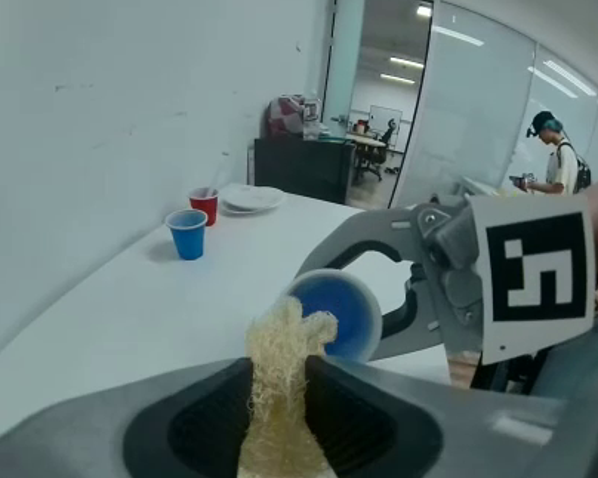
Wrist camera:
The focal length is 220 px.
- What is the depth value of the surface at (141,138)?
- 377 mm
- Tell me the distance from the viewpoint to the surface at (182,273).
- 359 mm
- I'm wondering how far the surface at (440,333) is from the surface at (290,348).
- 110 mm
